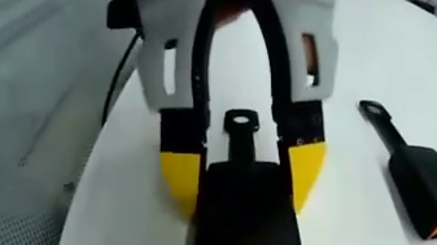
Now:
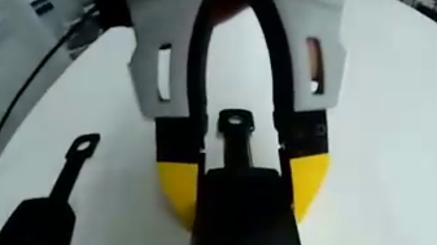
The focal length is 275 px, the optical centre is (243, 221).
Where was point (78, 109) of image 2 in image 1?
hidden
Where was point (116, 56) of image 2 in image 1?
hidden
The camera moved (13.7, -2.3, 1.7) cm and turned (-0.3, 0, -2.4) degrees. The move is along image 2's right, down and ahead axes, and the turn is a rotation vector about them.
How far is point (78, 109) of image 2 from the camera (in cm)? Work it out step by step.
Same point in image 1: hidden, so can't triangulate
Depth ~ 23.5 cm
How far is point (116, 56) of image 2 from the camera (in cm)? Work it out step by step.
Same point in image 1: hidden, so can't triangulate
Depth ~ 30.7 cm
